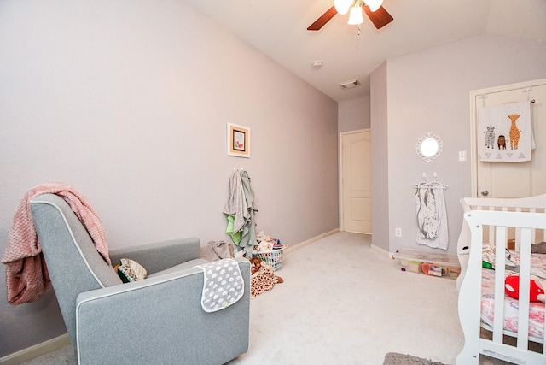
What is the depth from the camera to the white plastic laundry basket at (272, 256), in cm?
272.9
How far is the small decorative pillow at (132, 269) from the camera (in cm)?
139.4
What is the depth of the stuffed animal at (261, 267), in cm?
264.0
